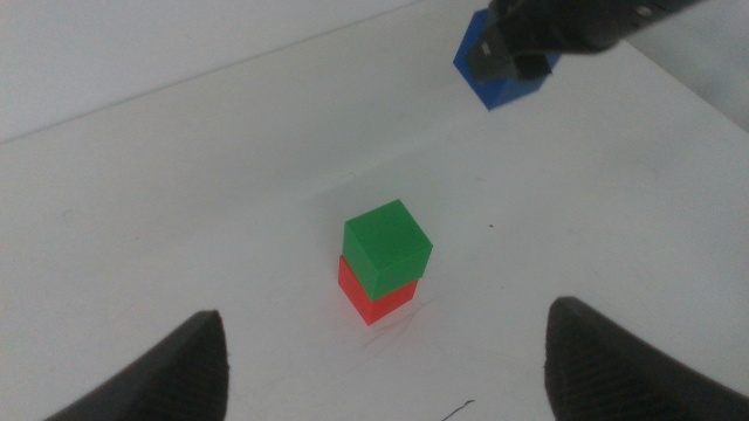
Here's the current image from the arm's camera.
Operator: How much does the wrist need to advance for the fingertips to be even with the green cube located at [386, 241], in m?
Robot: 0.257 metres
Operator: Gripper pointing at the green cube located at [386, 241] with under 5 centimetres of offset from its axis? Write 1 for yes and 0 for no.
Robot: 0
